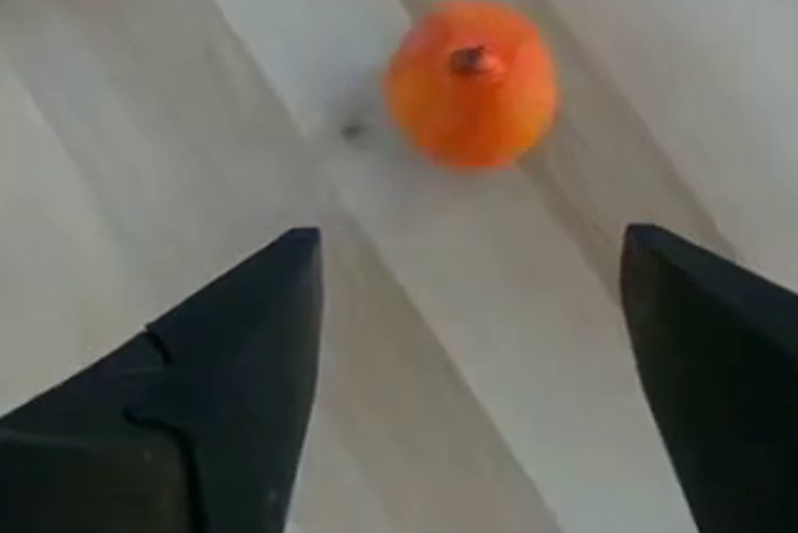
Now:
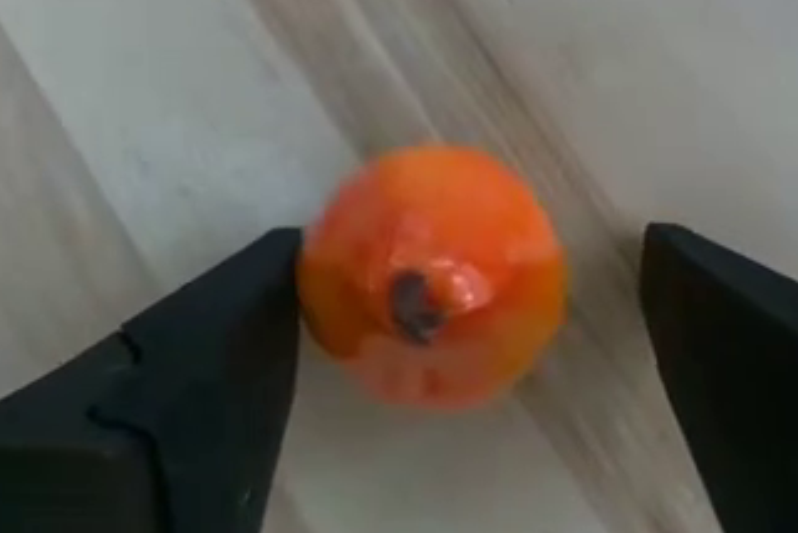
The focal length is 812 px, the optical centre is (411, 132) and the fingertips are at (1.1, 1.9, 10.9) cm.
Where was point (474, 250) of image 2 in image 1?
[498, 48]
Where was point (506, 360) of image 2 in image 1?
[516, 128]
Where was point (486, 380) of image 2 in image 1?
[505, 142]
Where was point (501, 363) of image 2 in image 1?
[513, 129]
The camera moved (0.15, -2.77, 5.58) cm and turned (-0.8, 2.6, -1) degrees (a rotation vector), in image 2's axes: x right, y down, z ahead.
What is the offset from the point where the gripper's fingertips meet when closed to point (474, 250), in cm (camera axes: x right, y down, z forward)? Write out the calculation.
In image 1: (498, 48)
Lens distortion: small
With the camera's turn undone = (498, 48) rotated by (0.8, -2.6, 1) degrees = (463, 38)
Shift in y = 38 - 250 = -212 px
Pixels from centre = 38 - 132 = -94 px
Depth = (focal length * move down - pixels from centre * move ahead) / shift = (812 * (-2.77) - (-94) * 5.58) / (-212) = (-2249.24 - (-524.52)) / (-212) = -1724.72 / (-212) = 8.1 cm
Right of the camera = (x - centre x) * depth / focal length = (474 - 411) * 8.1 / 812 = 0.6 cm
Down from the camera = (y - centre y) * depth / focal length = (250 - 132) * 8.1 / 812 = 1.2 cm
From the fingertips = (right, down, depth) - fingertips = (0.6, 1.2, 8.1) - (1.1, 1.9, 10.9) = (-0.5, -0.7, -2.8) cm
Would the fingertips close on that exact spot? maybe
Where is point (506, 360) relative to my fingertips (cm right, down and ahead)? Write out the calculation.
In image 1: (516, 128)
Lens distortion: small
With the camera's turn undone = (516, 128) rotated by (0.8, -2.6, 1) degrees = (479, 118)
Shift in y = 118 - 360 = -242 px
Pixels from centre = 118 - 132 = -14 px
Depth = (focal length * move down - pixels from centre * move ahead) / shift = (812 * (-2.77) - (-14) * 5.58) / (-242) = (-2249.24 - (-78.12)) / (-242) = -2171.12 / (-242) = 9.0 cm
Right of the camera = (x - centre x) * depth / focal length = (506 - 411) * 9.0 / 812 = 1.1 cm
Down from the camera = (y - centre y) * depth / focal length = (360 - 132) * 9.0 / 812 = 2.5 cm
From the fingertips = (right, down, depth) - fingertips = (1.1, 2.5, 9.0) - (1.1, 1.9, 10.9) = (0.0, 0.6, -1.9) cm
Would the fingertips close on that exact spot? yes
